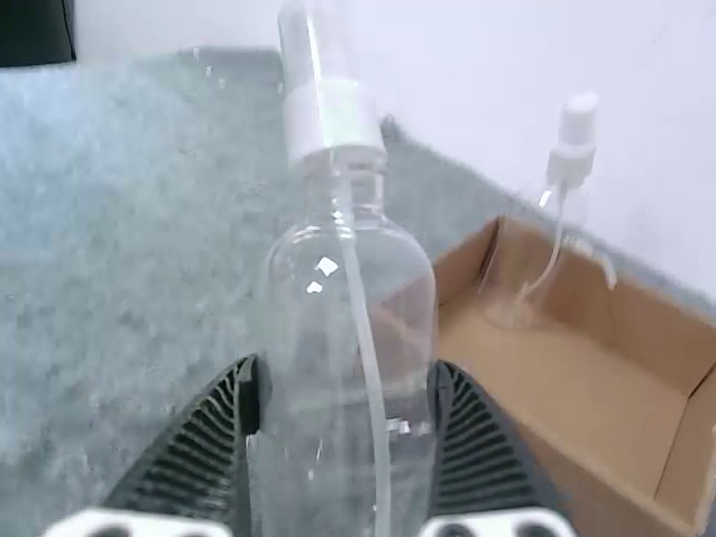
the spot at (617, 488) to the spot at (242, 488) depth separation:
0.110 meters.
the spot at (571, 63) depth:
0.459 meters.
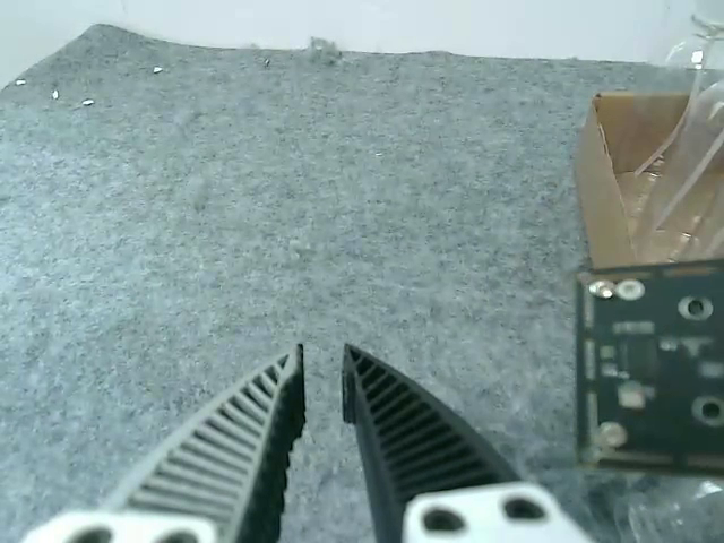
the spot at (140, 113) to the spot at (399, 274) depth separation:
0.124 meters.
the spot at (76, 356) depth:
0.267 meters.
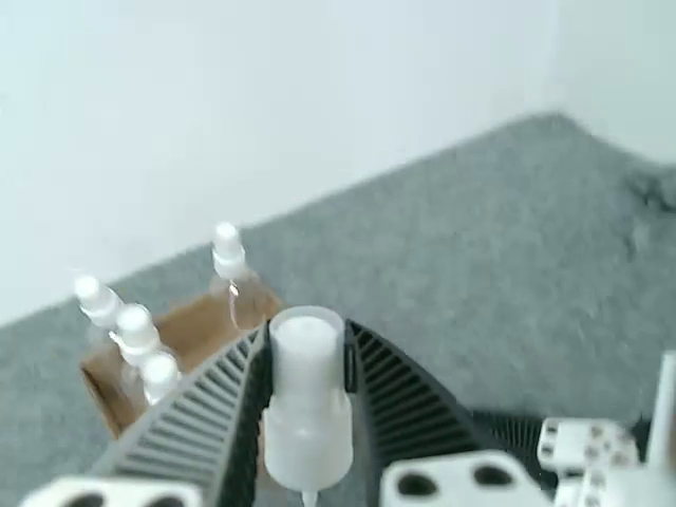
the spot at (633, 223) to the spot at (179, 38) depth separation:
0.090 meters.
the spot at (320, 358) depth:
0.121 meters.
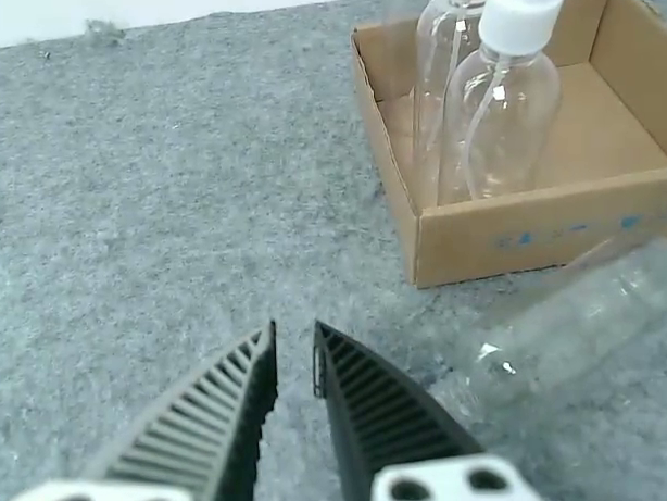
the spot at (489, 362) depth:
0.197 meters.
